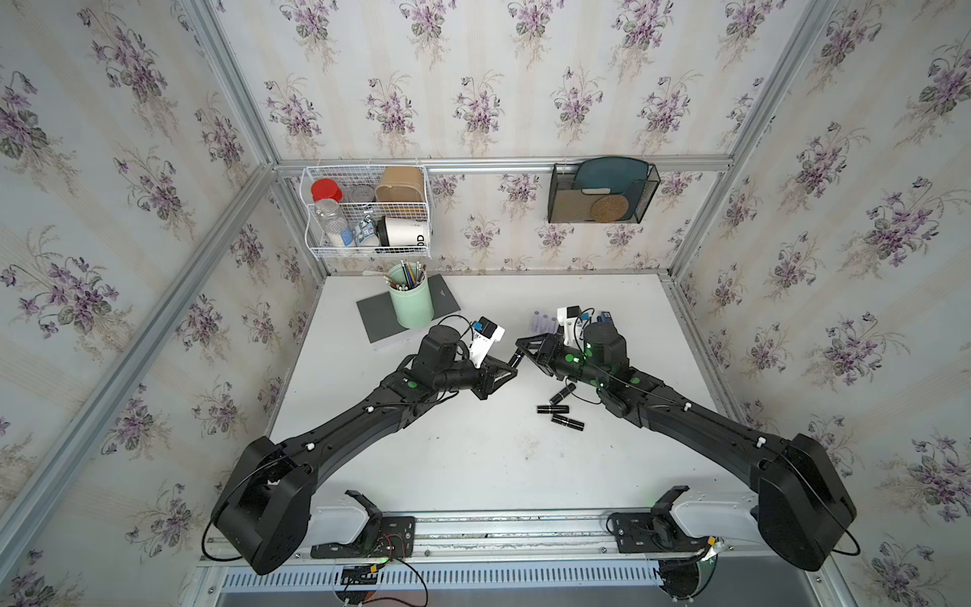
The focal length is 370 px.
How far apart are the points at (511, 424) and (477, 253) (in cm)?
56.7
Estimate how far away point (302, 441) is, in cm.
46.2
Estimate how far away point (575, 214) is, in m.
1.008
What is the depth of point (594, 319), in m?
1.108
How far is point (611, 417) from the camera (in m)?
0.912
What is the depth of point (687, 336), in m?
1.079
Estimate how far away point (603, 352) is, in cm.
61.6
